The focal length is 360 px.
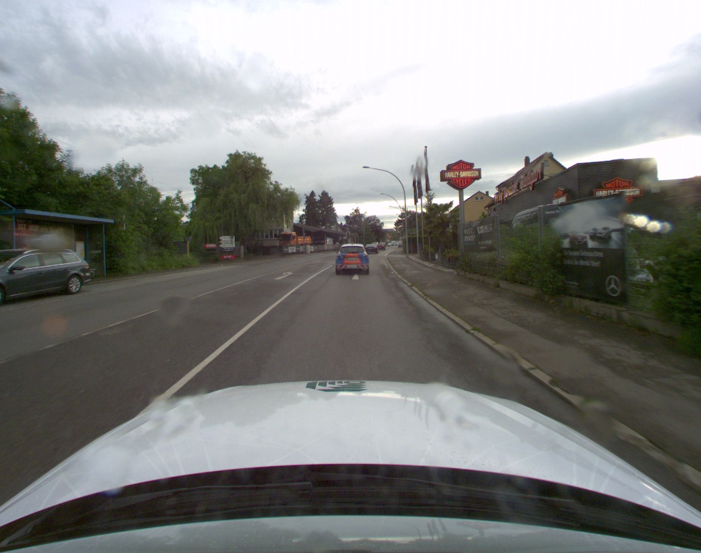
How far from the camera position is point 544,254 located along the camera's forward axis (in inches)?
308

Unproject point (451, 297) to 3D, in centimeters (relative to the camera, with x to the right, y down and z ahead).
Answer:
(255, 50, 955)

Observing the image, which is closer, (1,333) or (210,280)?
(1,333)

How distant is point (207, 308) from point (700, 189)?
869 cm

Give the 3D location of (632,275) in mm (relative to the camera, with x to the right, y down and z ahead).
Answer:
(4189, -42, 5712)

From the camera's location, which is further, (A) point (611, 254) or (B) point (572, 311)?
(B) point (572, 311)

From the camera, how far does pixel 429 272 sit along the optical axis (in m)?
16.8

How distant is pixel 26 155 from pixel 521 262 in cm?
1926

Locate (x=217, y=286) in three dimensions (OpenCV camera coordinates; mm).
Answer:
(-4789, 324, 12879)

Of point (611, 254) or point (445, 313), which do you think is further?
point (445, 313)

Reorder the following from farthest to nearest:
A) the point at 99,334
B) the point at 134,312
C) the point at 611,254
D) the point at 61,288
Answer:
1. the point at 61,288
2. the point at 134,312
3. the point at 611,254
4. the point at 99,334

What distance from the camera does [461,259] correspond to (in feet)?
49.6

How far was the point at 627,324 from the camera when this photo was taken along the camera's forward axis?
594 centimetres

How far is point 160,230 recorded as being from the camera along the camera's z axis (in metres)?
26.8

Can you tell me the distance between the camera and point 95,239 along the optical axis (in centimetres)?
1764

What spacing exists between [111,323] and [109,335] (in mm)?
1049

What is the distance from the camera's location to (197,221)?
4302cm

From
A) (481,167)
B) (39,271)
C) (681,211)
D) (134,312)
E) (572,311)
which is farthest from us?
(481,167)

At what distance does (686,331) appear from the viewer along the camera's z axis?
4713mm

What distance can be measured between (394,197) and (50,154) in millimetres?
51661

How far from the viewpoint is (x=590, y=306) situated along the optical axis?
6.94 metres

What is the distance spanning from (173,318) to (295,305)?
2686 mm

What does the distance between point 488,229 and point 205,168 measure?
50.1 m
